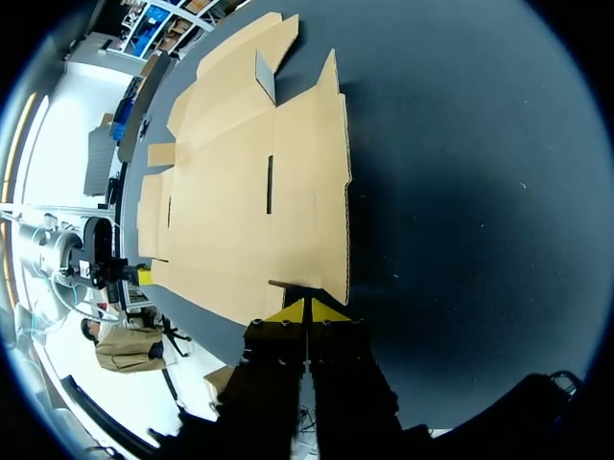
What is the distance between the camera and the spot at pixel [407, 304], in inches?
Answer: 3.7 inches
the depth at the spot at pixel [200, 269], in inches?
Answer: 7.1 inches
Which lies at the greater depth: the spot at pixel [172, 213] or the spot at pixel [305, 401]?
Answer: the spot at pixel [172, 213]
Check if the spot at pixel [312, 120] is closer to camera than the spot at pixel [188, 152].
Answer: yes
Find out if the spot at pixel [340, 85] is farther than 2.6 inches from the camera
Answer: yes
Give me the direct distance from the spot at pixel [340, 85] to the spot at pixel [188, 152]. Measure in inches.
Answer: 8.0 inches
